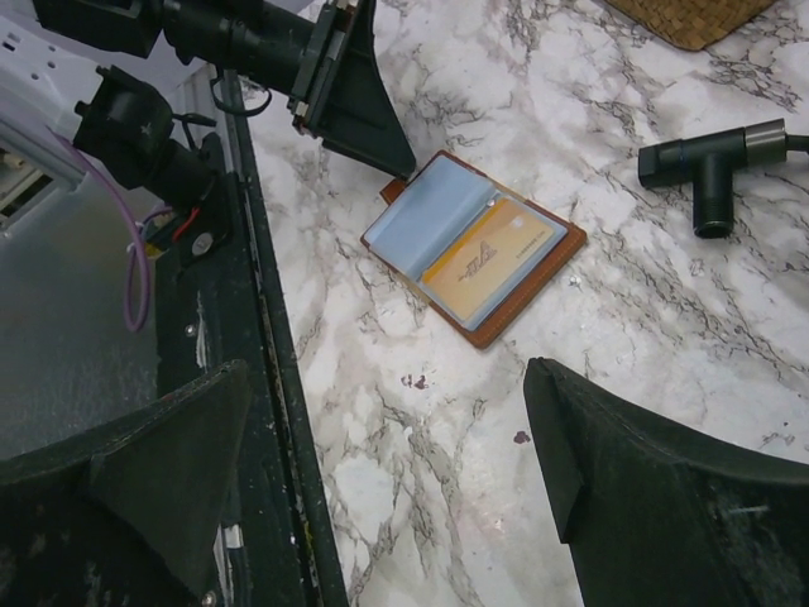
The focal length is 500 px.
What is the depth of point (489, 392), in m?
0.313
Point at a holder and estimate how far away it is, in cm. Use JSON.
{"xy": [546, 272], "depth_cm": 32.0}
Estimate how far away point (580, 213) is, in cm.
33.6
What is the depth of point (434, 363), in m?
0.341
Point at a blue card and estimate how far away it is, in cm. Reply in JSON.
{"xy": [431, 215], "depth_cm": 37.8}
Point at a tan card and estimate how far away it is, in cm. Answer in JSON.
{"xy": [488, 259], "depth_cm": 34.1}
